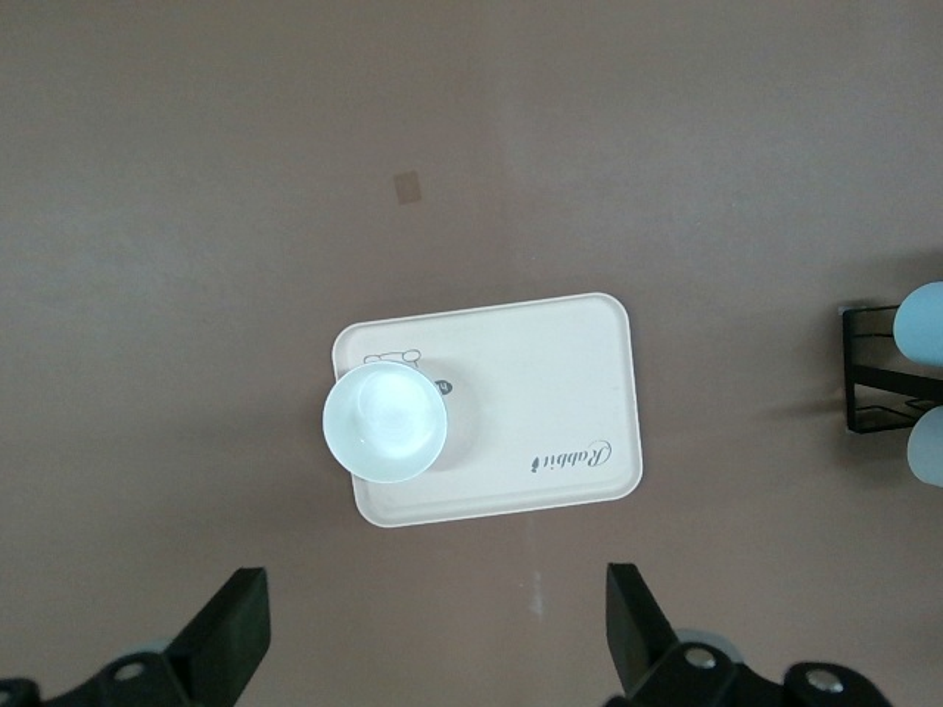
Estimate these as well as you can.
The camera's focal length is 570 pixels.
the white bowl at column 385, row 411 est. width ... 12 cm
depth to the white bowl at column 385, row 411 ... 58 cm
